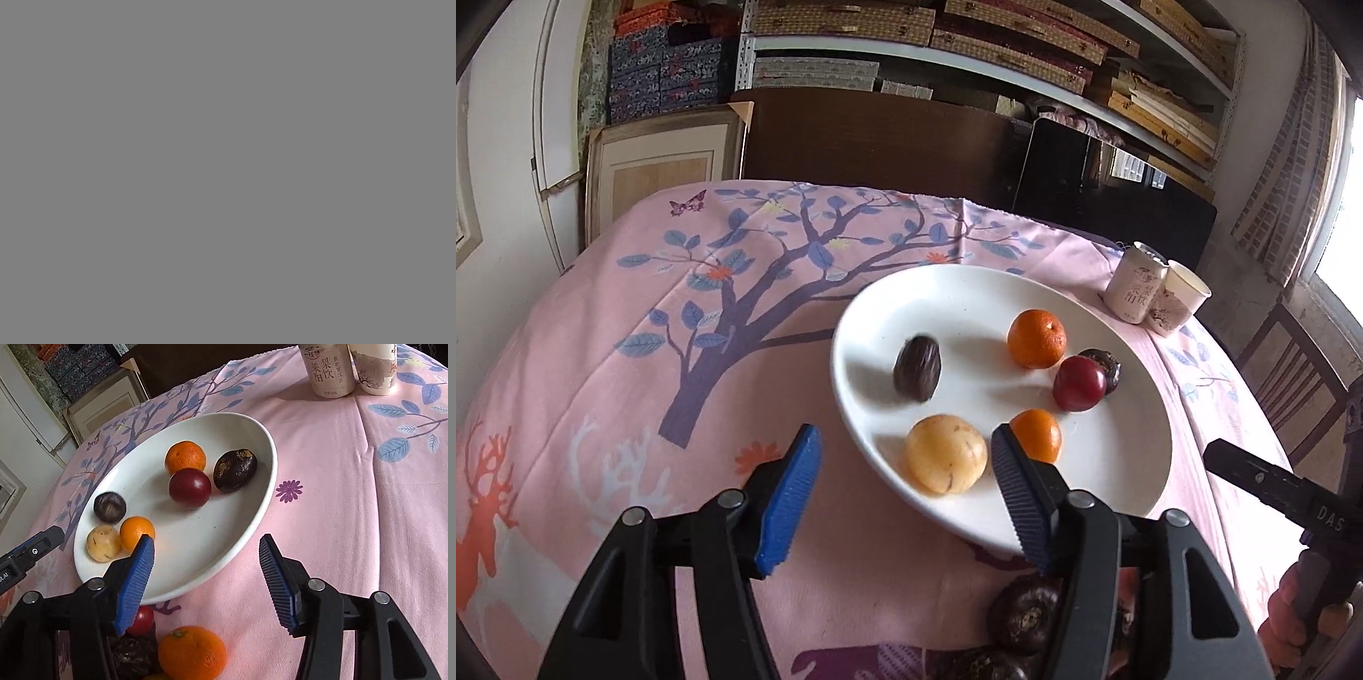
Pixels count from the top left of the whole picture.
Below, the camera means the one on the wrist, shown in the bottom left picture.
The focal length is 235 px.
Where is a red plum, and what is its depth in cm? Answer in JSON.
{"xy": [190, 486], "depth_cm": 21.5}
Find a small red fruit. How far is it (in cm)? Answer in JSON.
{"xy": [142, 620], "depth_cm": 16.1}
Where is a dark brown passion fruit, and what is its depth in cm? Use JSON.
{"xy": [109, 506], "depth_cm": 25.9}
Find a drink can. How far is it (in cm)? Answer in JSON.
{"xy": [324, 361], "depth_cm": 22.7}
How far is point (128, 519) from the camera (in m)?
0.226
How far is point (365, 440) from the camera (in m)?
0.194
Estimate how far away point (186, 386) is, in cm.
52.1
